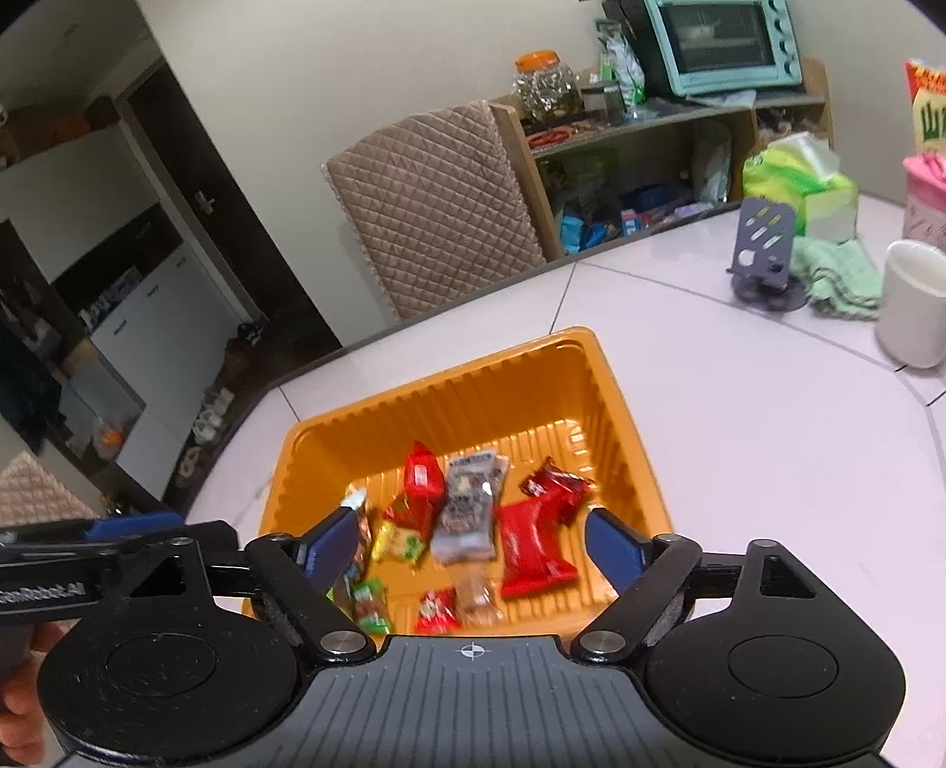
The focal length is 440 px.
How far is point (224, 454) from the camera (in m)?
0.534
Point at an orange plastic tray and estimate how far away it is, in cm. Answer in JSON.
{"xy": [540, 398], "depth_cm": 34.6}
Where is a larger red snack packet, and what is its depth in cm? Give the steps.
Pixel: (425, 489)
Edges: (404, 483), (443, 501)
Span in the image = sqrt((443 - 404)**2 + (501 - 483)**2) = 43 px
Physical span ~ 3.0 cm
Distance = focal length * physical span / span in the image = 440 * 3.0 / 43 = 30.7 cm
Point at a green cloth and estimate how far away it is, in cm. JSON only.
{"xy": [842, 281], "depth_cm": 29.2}
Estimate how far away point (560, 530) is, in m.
0.289
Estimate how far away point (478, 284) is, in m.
1.141
